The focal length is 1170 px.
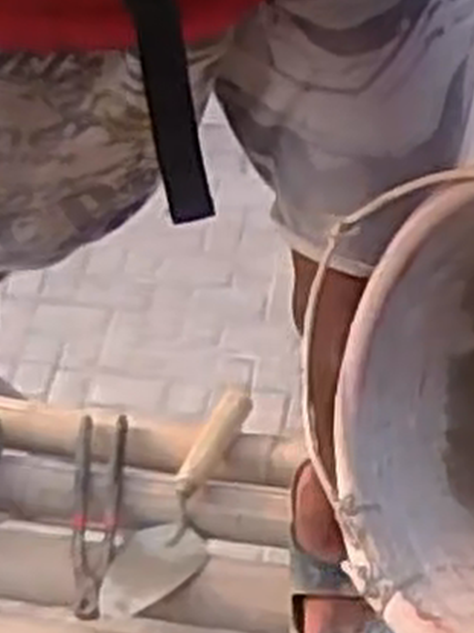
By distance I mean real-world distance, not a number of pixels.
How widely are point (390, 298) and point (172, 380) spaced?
7.490 ft

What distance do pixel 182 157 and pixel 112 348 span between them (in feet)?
7.863

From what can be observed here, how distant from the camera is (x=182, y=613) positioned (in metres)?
1.120

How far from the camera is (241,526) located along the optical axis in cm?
117.2

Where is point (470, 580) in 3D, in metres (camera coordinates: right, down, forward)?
(0.124, 0.141, 0.612)

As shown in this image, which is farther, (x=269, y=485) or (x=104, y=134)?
(x=269, y=485)

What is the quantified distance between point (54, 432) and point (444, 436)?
2.203ft

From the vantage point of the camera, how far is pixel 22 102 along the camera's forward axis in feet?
2.242

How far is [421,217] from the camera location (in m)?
0.619

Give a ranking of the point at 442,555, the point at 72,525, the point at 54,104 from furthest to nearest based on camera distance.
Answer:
the point at 72,525
the point at 54,104
the point at 442,555

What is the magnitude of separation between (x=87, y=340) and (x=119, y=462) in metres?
1.736

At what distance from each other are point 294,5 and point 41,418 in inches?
28.57

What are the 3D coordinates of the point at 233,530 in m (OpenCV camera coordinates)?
(-0.002, 0.214, 1.172)

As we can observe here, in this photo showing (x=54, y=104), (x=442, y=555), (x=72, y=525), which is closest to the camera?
(x=442, y=555)

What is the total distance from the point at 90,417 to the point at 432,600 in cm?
69.8

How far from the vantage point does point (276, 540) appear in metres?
1.168

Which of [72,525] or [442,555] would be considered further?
[72,525]

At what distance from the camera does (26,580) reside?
3.893 ft

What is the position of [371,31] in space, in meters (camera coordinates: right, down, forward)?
(0.071, -0.152, 0.618)

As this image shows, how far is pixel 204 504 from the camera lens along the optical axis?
1181 mm

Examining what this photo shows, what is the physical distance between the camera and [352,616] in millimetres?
1054

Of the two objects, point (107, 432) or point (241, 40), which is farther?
point (107, 432)

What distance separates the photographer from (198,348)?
297.1cm
